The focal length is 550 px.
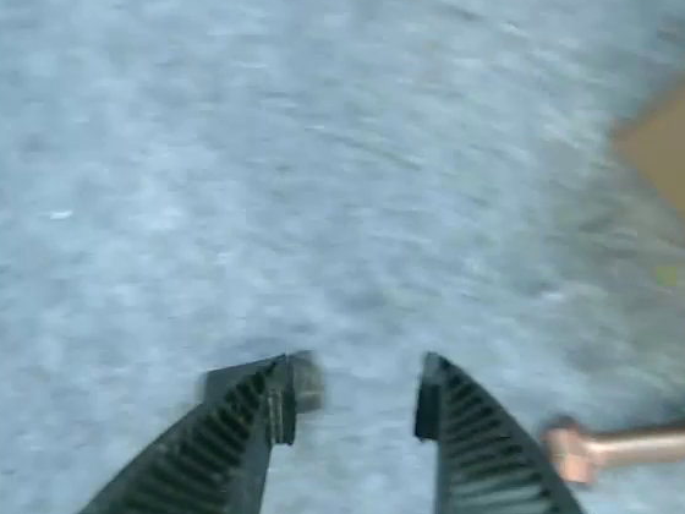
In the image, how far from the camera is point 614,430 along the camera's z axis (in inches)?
6.13

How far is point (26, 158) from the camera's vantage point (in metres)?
0.18

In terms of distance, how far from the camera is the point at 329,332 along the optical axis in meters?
0.17

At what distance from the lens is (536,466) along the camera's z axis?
0.09 meters

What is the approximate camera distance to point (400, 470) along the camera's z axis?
0.16 meters

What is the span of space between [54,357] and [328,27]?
0.447ft

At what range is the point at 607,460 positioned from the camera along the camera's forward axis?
148 millimetres

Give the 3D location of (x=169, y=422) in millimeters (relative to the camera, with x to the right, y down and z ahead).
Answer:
(-54, 52, 173)

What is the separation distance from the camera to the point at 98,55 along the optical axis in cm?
18.0

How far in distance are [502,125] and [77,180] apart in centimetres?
13.4

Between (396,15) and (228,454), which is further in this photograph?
(396,15)

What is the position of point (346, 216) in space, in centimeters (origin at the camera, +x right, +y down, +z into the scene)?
(0.1, -1.2, 16.8)

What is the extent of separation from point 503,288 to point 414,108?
60 millimetres

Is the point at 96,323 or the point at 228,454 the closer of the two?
the point at 228,454

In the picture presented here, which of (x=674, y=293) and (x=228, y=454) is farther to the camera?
(x=674, y=293)

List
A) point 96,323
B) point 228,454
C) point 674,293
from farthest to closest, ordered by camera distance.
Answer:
point 96,323 > point 674,293 > point 228,454

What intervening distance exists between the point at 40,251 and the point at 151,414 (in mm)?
64

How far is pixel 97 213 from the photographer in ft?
0.58

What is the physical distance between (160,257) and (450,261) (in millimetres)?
90

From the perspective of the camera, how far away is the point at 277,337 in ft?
0.55

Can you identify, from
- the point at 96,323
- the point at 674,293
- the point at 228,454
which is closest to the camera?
the point at 228,454

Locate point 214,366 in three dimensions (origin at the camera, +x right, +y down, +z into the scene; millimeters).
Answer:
(-40, 34, 171)
